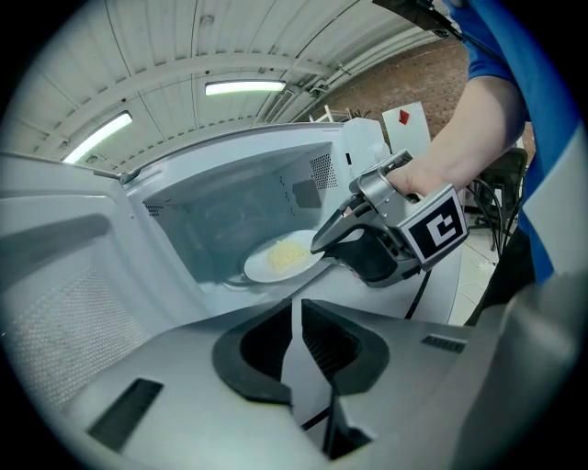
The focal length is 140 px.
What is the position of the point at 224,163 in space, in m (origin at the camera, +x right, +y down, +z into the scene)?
(-0.077, -0.076, 0.133)

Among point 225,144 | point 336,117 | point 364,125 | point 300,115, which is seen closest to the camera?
point 225,144

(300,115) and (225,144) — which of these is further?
(300,115)

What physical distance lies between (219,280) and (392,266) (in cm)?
28.5

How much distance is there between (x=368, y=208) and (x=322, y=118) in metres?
2.621

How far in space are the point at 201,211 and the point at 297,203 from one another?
270 millimetres

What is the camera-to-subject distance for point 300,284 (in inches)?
8.36

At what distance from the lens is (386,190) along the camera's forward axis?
0.432 feet

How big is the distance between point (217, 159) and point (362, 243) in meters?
0.202

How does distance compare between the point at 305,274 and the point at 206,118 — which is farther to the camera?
the point at 206,118

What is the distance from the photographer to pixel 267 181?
0.419 metres

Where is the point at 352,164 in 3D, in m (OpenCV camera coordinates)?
(0.108, -0.129, 0.236)

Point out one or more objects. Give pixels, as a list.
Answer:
- plate (264,271)

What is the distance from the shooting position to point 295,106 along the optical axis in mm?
2407

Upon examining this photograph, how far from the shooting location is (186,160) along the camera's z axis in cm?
11.2

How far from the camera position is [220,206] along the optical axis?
35.8cm

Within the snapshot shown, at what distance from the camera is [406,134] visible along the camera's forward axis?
119.5cm

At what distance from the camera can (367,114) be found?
68.16 inches
